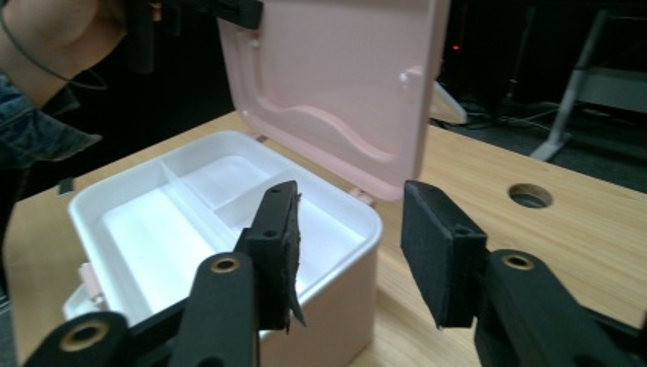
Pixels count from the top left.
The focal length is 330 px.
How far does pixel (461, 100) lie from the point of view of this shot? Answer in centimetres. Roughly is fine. 205 centimetres
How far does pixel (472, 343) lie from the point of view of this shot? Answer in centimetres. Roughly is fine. 28 centimetres
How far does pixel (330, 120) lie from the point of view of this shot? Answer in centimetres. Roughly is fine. 27 centimetres
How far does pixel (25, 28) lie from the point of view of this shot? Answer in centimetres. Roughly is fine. 23 centimetres
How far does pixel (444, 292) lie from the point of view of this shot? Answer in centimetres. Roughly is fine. 7 centimetres
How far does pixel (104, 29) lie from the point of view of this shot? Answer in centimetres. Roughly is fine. 27 centimetres
